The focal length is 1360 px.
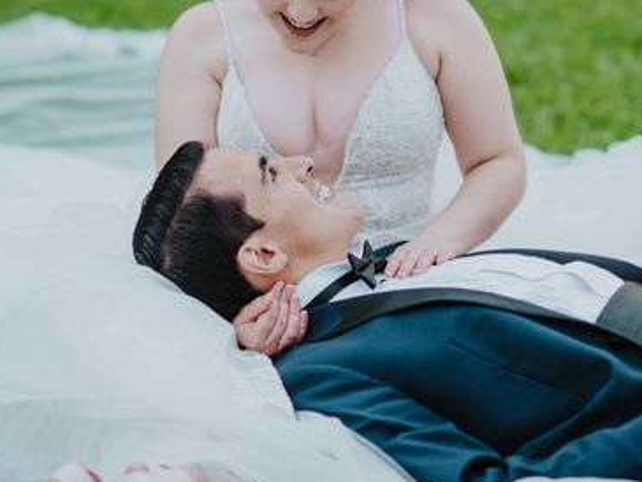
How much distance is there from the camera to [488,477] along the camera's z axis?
2.96 metres

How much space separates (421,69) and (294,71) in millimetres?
372

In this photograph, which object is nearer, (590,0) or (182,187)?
(182,187)

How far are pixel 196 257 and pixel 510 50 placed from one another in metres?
3.86

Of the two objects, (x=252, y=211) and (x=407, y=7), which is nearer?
(x=252, y=211)

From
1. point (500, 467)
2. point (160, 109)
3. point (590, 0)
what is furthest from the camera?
point (590, 0)

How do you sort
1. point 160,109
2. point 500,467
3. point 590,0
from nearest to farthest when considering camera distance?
point 500,467 < point 160,109 < point 590,0

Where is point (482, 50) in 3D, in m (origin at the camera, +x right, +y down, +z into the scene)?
(0.48, -0.56, 3.99)

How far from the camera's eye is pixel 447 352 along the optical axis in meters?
3.09

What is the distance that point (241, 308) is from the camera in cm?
344

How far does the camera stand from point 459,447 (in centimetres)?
308

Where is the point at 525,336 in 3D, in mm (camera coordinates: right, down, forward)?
(457, 215, 3040)

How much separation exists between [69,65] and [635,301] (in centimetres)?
342

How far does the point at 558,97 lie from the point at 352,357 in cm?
328

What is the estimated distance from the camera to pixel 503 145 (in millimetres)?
4008

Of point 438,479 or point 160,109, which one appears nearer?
point 438,479

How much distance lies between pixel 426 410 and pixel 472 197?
3.09 feet

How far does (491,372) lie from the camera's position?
3075mm

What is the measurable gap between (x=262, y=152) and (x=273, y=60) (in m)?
0.28

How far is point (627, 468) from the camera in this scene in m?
2.85

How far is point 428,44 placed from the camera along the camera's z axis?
3.99 metres

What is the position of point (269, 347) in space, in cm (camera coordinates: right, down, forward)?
(-12, 26, 332)

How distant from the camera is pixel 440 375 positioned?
10.2 ft
